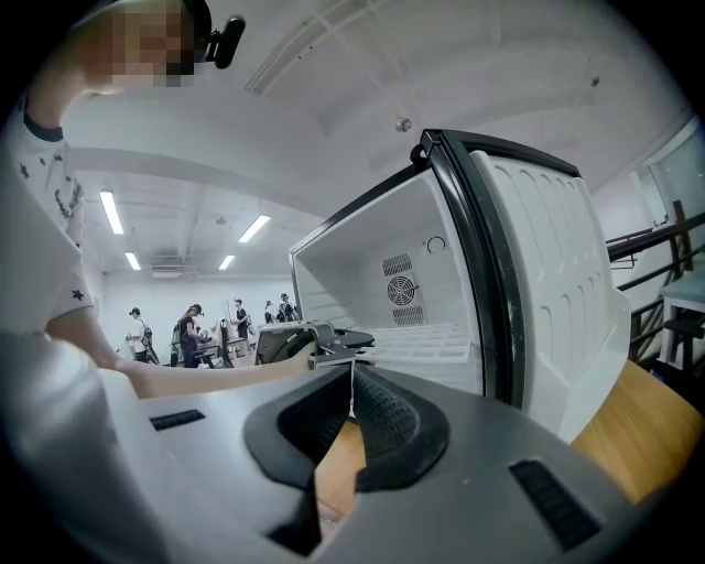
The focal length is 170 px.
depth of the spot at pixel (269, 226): 353.4 centimeters
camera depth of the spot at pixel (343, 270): 52.3 centimeters
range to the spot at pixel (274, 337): 20.9 centimeters
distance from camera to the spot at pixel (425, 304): 40.0 centimeters
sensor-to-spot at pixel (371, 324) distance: 51.4 centimeters
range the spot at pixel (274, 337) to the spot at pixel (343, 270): 34.2 centimeters
